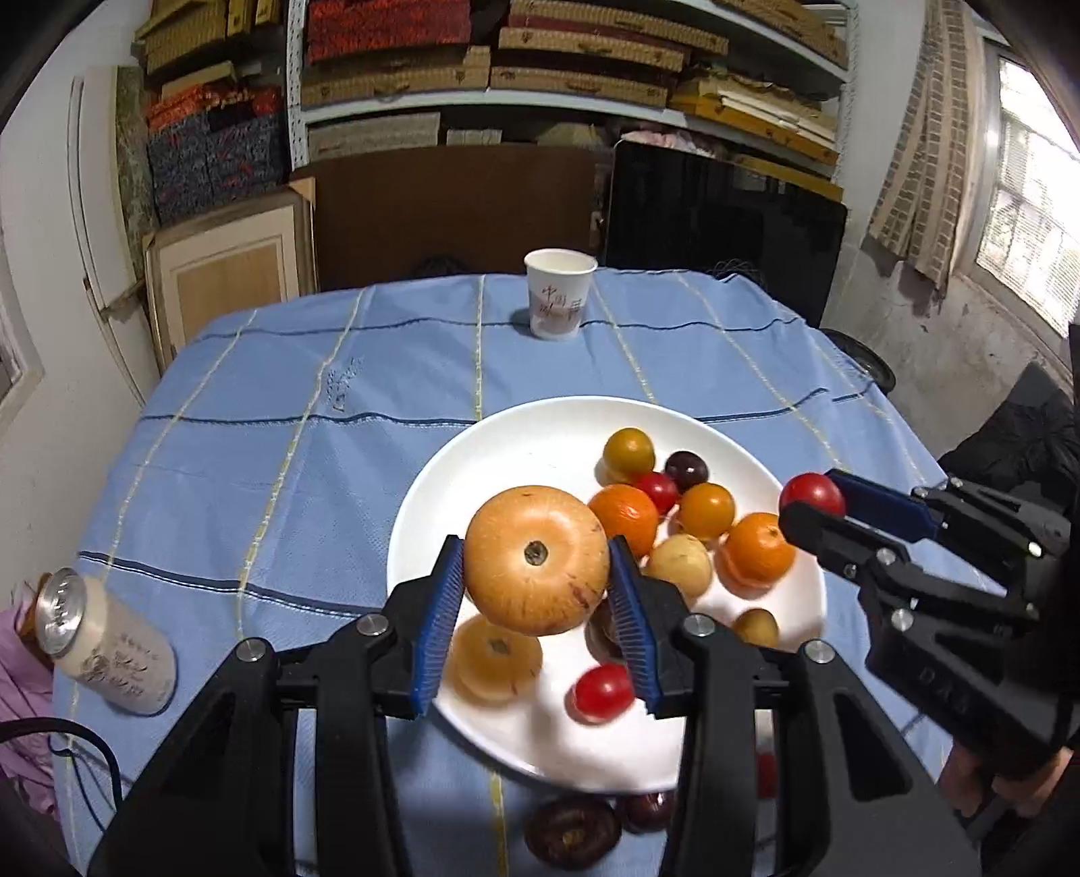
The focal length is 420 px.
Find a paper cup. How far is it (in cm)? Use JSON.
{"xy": [559, 302], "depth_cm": 39.5}
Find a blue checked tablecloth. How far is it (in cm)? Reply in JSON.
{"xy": [269, 439], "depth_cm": 30.0}
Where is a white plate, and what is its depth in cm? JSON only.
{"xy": [540, 432], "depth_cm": 29.2}
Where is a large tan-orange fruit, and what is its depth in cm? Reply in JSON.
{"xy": [536, 560], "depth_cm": 10.2}
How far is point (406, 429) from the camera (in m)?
0.320
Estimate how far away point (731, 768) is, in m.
0.039
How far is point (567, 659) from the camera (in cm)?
19.5
